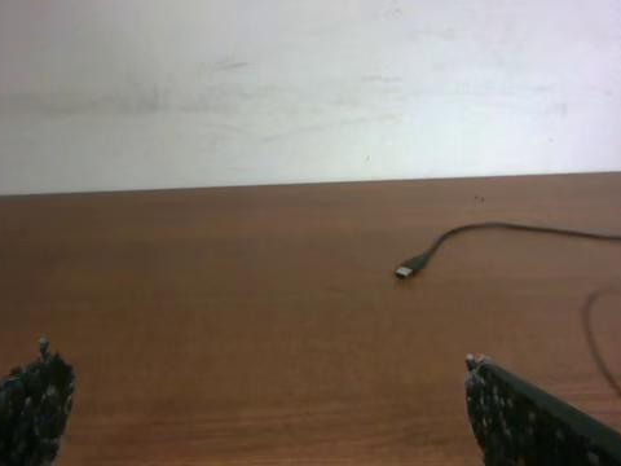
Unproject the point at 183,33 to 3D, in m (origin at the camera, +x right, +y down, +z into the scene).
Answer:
(-0.161, -0.252, 0.518)

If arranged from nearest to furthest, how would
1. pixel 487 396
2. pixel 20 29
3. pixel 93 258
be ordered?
1. pixel 487 396
2. pixel 93 258
3. pixel 20 29

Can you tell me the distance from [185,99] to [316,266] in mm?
302

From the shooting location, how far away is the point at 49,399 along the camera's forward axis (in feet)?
0.27

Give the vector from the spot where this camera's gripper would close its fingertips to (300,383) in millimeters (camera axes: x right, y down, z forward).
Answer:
(1, 76, 211)

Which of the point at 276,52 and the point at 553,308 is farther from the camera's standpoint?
the point at 276,52

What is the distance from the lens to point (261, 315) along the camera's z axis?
0.37 metres

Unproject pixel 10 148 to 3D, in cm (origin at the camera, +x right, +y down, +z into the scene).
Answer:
(-42.9, -12.2, 56.7)

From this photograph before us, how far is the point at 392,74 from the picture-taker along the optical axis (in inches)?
22.23

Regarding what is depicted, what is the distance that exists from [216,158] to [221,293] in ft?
0.88

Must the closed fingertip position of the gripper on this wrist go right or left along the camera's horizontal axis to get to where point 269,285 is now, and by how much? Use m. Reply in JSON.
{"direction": "left", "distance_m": 0.032}

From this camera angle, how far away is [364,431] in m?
0.27

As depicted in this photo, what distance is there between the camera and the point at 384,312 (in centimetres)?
37.5

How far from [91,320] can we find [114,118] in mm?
318

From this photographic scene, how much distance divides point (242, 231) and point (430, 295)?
0.23m

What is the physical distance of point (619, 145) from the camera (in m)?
0.64

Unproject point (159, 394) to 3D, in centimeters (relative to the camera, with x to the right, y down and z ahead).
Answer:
(-10.9, 11.6, 29.4)

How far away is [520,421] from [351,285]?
0.33 m

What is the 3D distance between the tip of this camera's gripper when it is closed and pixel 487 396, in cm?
4.8

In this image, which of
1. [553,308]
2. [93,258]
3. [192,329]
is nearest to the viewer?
[192,329]

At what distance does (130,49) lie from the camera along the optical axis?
1.709ft

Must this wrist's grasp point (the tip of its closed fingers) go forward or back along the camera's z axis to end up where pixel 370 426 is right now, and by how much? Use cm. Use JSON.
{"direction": "forward", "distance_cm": 18.2}

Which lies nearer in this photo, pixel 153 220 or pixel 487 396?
pixel 487 396

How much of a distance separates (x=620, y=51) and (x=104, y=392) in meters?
0.71

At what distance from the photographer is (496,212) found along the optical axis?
0.54 metres

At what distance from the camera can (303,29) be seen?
0.53 metres
